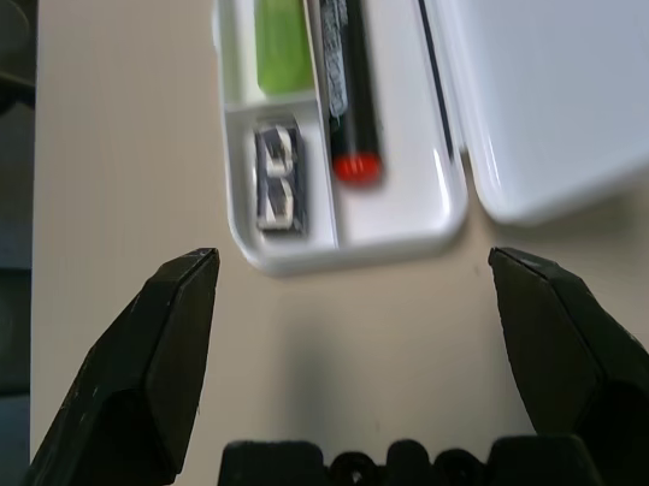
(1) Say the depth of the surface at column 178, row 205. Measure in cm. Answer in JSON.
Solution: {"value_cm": 18.4}
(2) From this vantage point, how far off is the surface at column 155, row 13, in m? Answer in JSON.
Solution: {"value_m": 0.205}
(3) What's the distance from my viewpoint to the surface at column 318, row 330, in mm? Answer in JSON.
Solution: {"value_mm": 171}
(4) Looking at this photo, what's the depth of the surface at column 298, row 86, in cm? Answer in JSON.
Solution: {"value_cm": 18.1}
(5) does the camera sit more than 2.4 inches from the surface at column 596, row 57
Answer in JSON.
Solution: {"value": true}
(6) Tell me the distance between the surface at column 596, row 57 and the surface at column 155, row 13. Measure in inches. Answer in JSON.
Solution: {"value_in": 6.8}
